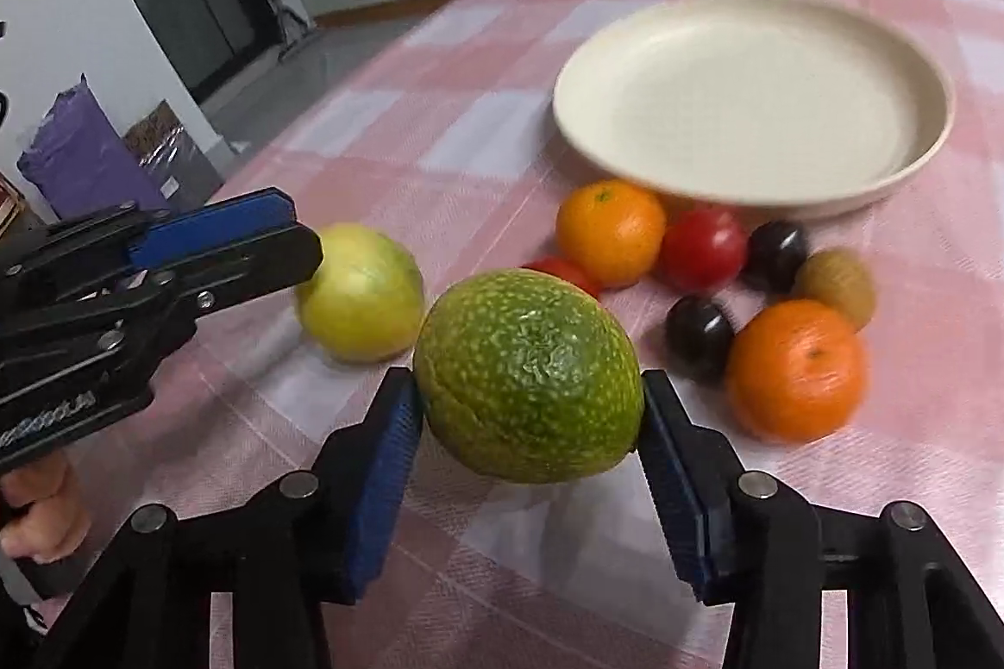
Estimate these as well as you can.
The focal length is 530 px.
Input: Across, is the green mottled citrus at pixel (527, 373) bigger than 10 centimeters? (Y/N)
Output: N
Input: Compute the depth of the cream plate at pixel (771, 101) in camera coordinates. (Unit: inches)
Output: 8.3 inches.
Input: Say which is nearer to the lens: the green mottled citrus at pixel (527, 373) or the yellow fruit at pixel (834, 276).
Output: The green mottled citrus is the nearer one.
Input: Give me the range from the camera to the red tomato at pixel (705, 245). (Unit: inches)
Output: 5.8 inches or so.
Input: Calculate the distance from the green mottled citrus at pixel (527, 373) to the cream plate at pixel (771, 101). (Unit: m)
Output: They're about 0.182 meters apart.
